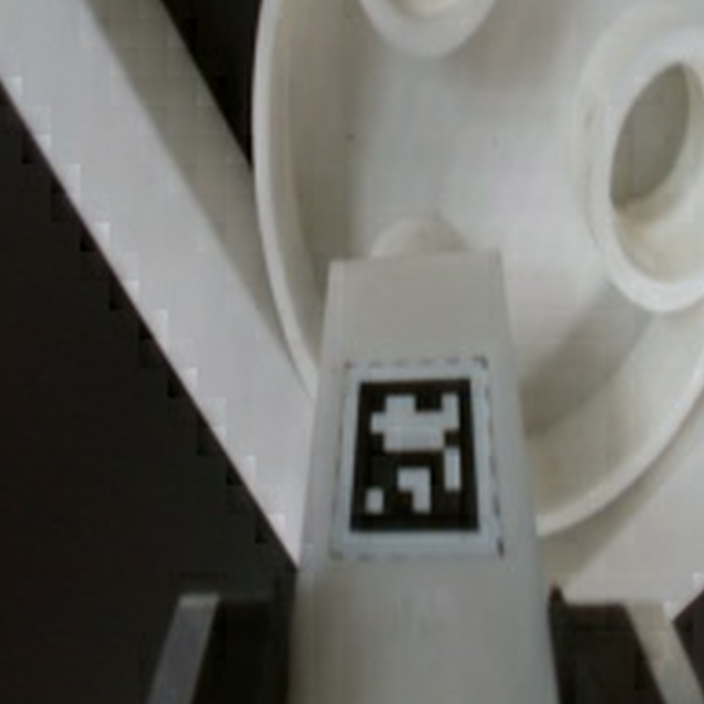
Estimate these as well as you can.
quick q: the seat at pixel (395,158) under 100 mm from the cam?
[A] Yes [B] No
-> [B] No
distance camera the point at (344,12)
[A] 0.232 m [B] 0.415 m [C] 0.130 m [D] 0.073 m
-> [C] 0.130 m
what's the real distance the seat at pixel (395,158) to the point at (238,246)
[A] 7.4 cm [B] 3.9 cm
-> [B] 3.9 cm
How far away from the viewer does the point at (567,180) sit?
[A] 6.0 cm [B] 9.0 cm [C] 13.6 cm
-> [C] 13.6 cm
